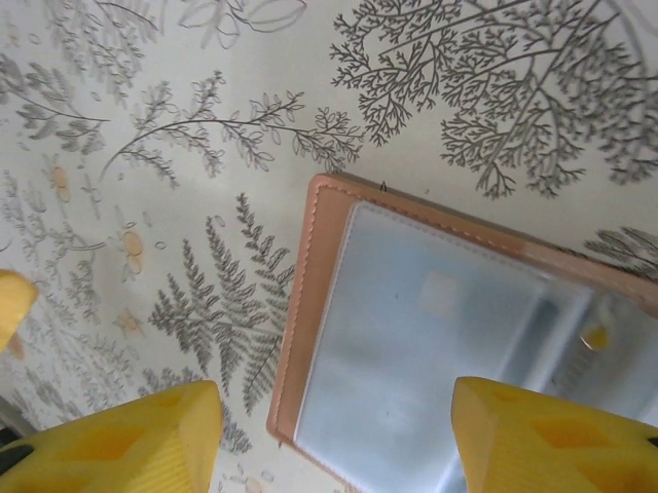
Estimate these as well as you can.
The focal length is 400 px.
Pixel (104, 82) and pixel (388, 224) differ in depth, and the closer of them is pixel (388, 224).
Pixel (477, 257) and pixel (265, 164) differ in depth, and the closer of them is pixel (477, 257).
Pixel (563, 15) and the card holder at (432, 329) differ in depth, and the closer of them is pixel (563, 15).
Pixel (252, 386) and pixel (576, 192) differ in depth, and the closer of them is pixel (576, 192).
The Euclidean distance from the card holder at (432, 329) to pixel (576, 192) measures 5 cm.
